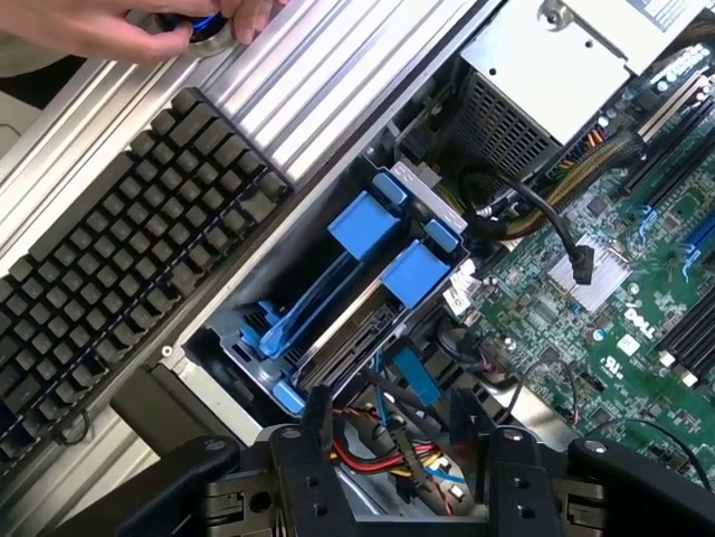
Comparing point (597, 355) with point (285, 265), the object at greater depth is point (597, 355).
Taking point (572, 43) as the reference, point (132, 237) is farther away by 16cm.
From the lens, point (350, 207) is about 21cm away.
